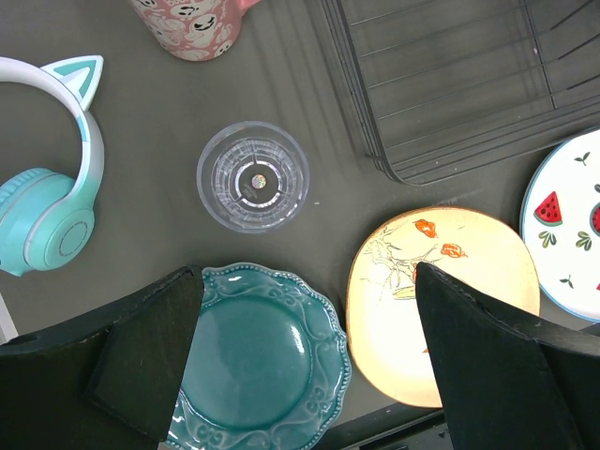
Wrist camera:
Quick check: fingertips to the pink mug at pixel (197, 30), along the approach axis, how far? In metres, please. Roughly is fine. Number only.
0.22

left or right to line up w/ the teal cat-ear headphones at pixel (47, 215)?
left

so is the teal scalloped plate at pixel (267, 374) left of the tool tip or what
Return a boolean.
true

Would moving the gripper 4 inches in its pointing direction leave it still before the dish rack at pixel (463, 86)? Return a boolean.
true

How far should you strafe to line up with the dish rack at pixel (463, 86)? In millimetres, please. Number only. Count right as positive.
158

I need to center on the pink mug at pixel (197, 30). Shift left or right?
left

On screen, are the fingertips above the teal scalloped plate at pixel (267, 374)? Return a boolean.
true

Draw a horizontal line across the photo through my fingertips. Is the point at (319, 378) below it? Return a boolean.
true

